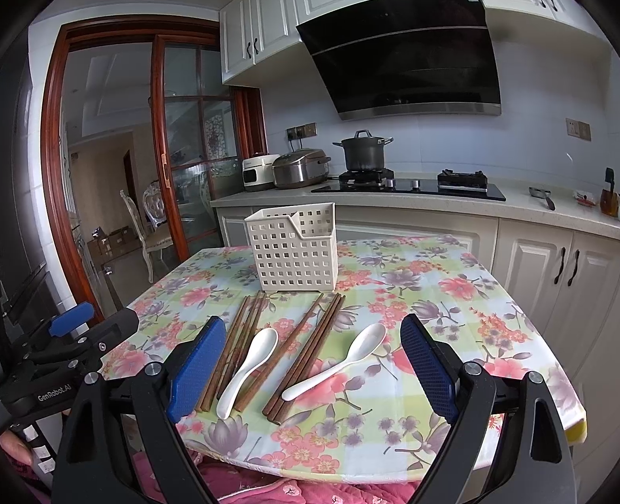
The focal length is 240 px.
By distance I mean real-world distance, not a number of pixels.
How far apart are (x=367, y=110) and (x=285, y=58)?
59.5 centimetres

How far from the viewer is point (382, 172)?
1019 mm

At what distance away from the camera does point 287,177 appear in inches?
50.86

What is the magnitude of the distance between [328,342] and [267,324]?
10.7 centimetres

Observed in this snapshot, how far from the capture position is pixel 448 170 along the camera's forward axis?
86.9 cm

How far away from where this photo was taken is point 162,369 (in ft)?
0.225

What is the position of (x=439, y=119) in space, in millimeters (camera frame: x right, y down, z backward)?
(673, -697, -1010)

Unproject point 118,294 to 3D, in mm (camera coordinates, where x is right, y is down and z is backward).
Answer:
(-2276, 491, -2202)

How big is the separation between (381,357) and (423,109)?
119.4 centimetres

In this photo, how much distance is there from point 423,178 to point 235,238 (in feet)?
3.763

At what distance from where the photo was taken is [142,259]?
332.8cm

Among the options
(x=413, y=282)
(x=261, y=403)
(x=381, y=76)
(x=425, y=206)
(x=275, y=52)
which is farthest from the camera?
(x=275, y=52)

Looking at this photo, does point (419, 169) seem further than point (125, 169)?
No

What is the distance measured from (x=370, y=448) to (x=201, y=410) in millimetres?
186

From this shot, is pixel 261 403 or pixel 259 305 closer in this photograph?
pixel 261 403

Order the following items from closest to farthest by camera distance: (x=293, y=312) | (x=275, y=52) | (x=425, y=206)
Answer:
1. (x=293, y=312)
2. (x=425, y=206)
3. (x=275, y=52)

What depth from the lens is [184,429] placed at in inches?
7.44

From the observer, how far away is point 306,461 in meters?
0.159

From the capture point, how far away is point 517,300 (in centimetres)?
60.7

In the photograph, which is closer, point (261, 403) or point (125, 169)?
point (261, 403)

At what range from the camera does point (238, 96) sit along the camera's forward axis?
1571 mm

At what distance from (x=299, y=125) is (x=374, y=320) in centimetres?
155.7

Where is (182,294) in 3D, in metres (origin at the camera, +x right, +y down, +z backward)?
(-0.286, 0.095, -0.488)
